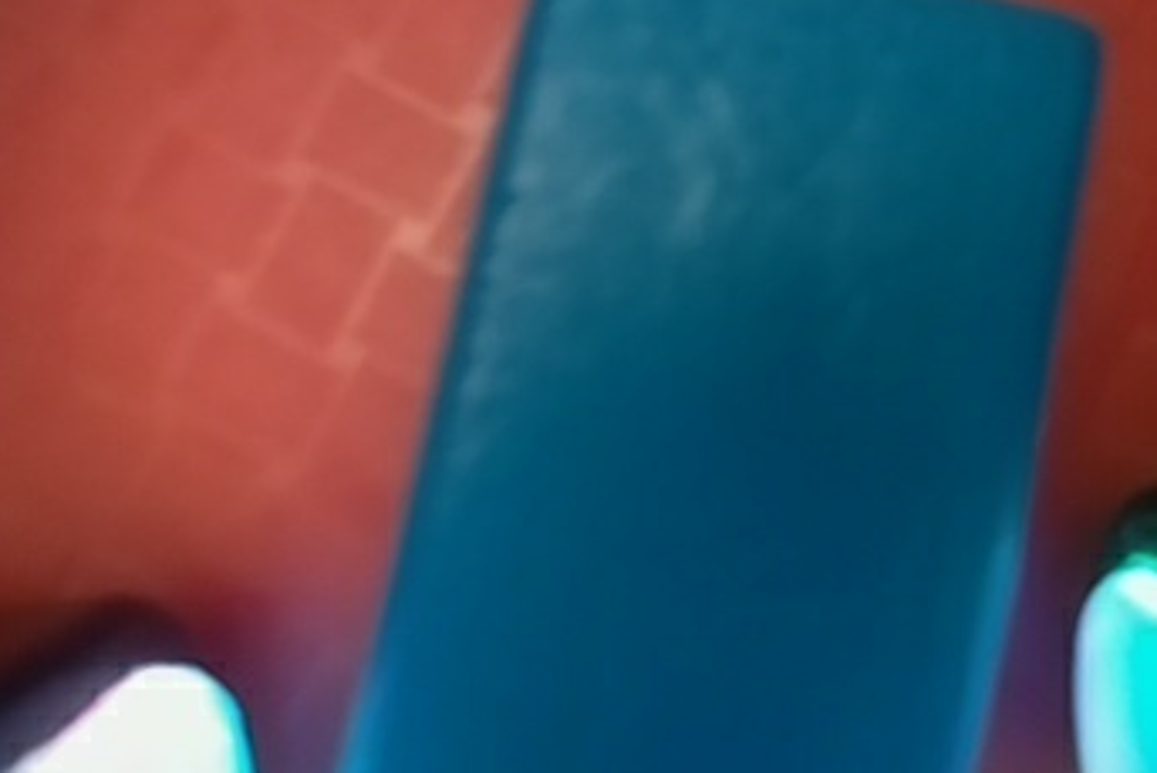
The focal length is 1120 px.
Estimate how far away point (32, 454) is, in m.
0.071
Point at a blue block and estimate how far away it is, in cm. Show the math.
Pixel: (747, 528)
Endpoints: (421, 480), (1009, 616)
Apparent span = sqrt((1009 - 421)**2 + (616 - 480)**2) = 604 px
Real span ~ 3.7 cm
Distance = focal length * real span / apparent span = 1120 * 3.7 / 604 = 6.9 cm
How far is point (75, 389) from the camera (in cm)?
7.1
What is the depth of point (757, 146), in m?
0.069
